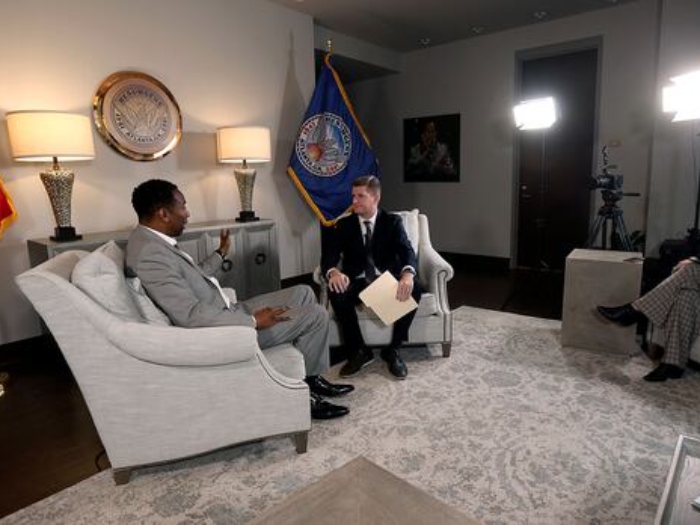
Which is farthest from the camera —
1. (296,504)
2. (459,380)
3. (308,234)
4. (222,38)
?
(308,234)

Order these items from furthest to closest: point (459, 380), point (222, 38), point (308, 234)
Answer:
point (308, 234), point (222, 38), point (459, 380)

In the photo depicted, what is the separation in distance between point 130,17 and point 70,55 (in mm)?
533

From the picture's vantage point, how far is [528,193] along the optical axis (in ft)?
17.0

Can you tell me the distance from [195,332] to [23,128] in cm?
183

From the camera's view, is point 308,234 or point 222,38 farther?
point 308,234

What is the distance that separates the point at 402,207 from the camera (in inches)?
246

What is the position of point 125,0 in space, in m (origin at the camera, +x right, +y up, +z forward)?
(-1.54, 1.81, 3.38)

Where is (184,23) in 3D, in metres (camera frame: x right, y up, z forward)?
(-1.25, 1.83, 3.70)

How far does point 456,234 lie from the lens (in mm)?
5772

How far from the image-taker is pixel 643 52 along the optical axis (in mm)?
4217

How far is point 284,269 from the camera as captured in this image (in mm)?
4675

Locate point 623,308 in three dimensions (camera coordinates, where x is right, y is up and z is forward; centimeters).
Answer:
(160, -27, 269)

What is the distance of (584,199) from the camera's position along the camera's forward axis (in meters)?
4.80

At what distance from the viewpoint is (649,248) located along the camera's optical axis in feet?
14.1

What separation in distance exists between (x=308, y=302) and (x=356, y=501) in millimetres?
1370

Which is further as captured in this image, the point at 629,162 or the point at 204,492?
the point at 629,162

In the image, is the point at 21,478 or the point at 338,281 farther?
the point at 338,281

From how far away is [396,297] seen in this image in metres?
2.57

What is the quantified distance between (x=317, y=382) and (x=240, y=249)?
5.37 ft

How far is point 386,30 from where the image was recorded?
16.3 ft

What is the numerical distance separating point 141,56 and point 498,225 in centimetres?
385

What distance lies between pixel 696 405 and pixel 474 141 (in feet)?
12.7
